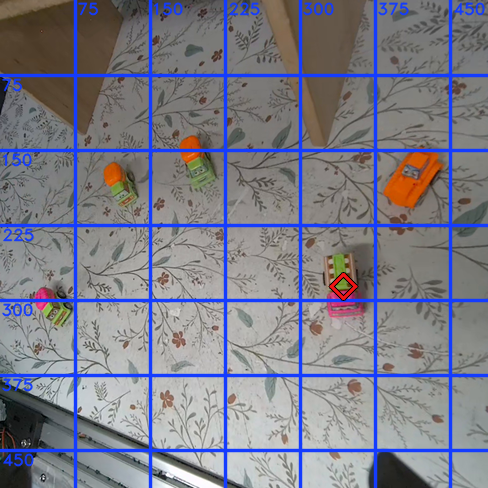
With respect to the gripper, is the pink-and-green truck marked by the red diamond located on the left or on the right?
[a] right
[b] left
[a]
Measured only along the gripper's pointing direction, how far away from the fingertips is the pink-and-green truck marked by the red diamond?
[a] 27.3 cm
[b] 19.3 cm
[b]
